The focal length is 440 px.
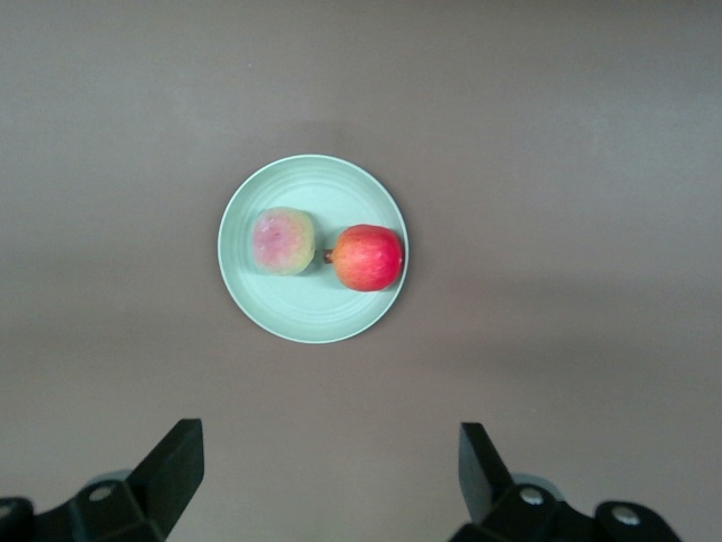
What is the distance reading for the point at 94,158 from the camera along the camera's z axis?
53.3cm

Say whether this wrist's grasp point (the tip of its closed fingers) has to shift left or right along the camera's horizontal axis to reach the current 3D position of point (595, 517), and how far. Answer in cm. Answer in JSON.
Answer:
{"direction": "right", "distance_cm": 6.4}

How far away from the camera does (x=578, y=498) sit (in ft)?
1.925

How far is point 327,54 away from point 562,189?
31.6cm

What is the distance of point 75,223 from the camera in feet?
1.801

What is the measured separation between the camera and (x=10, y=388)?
598 mm

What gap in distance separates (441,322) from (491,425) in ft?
0.514

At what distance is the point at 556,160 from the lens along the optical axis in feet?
1.675

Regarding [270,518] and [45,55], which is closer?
[45,55]

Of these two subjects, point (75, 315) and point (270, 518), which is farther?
point (270, 518)

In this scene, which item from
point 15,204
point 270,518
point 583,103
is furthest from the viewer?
point 270,518

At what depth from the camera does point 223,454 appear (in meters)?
0.602

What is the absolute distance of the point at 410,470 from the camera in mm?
593

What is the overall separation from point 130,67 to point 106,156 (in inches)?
4.31

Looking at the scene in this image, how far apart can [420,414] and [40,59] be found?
0.639 metres

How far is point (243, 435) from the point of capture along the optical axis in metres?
0.595

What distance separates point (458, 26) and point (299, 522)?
67.5 centimetres

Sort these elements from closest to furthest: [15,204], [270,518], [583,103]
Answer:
[583,103]
[15,204]
[270,518]

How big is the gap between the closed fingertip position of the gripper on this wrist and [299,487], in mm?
510

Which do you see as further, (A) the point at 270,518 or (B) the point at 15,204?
(A) the point at 270,518

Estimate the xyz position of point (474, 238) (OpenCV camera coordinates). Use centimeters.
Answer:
(13.5, -4.1, 53.2)

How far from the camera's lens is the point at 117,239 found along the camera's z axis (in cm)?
55.1

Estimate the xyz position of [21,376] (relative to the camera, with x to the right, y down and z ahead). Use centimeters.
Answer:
(-46.9, 14.2, 59.4)

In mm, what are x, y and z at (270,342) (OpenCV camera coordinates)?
(-122, 91, 569)

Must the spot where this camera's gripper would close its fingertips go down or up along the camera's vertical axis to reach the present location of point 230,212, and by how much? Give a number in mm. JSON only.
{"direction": "up", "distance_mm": 130}

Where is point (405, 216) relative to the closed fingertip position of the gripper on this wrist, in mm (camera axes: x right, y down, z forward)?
(61, -128, 366)

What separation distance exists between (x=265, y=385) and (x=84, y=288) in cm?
26.9
